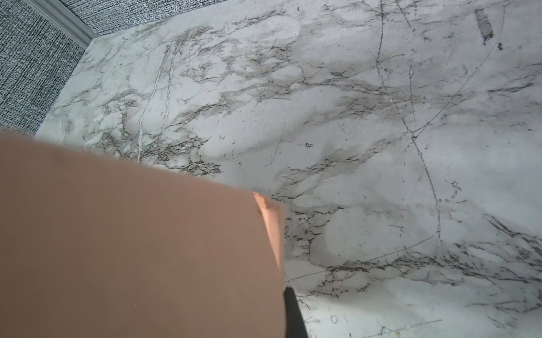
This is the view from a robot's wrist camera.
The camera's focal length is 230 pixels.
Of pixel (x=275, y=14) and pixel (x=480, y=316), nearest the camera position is pixel (x=480, y=316).
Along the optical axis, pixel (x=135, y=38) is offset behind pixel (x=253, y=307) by 48 cm.
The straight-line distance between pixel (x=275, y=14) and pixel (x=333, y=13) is 10 cm.
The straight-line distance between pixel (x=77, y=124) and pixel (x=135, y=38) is 22 cm.
